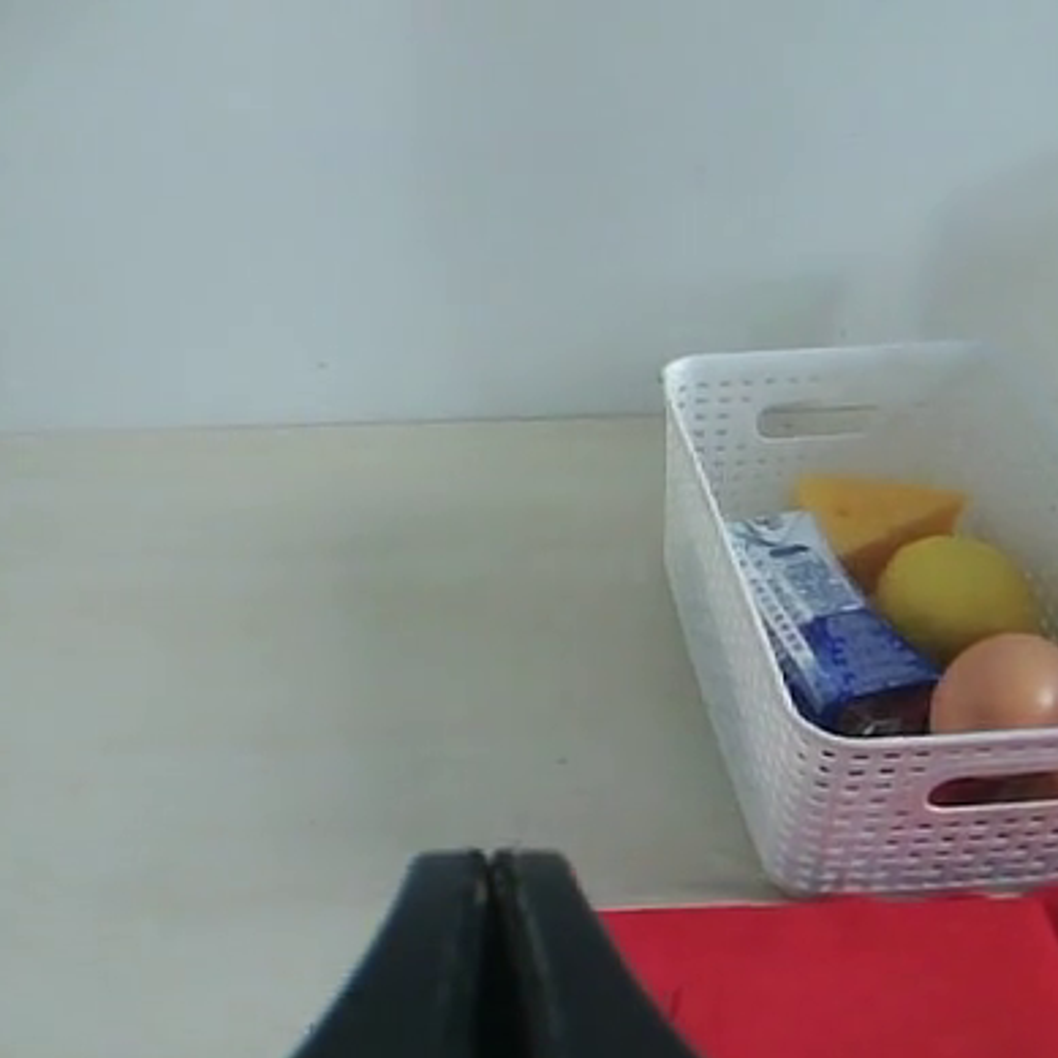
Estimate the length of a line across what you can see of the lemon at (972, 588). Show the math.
Physical size ~ 5.0 cm
Edge pixels: (888, 617), (1022, 571)
Size in pixels = sqrt((1022 - 888)**2 + (617 - 571)**2) = 142 px
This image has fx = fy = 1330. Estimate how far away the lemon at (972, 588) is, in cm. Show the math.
Depth = focal length * physical size / size in pixels = 1330 * 5.0 / 142 = 46.8 cm
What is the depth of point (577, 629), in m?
0.549
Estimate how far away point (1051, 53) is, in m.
0.558
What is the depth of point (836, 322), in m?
0.640
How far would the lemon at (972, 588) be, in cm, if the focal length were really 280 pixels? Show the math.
Depth = focal length * physical size / size in pixels = 280 * 5.0 / 142 = 9.9 cm
